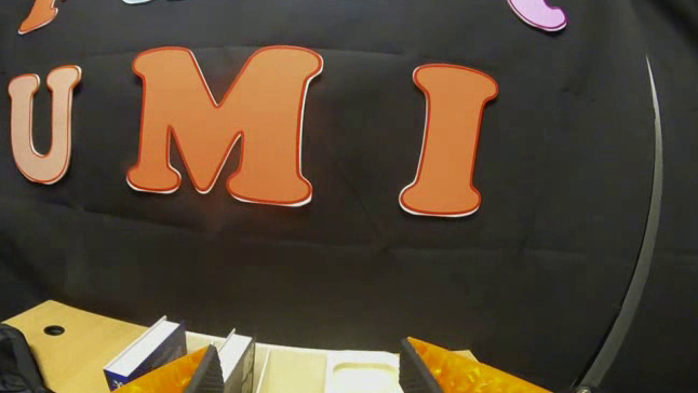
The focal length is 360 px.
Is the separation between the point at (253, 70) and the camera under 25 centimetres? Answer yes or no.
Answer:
no
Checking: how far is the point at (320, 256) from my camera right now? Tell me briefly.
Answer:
Roughly 61.6 centimetres from the viewpoint.
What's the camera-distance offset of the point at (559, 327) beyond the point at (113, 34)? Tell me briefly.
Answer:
Something like 16.9 centimetres.
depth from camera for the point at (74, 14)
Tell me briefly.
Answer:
That's 49.2 centimetres.
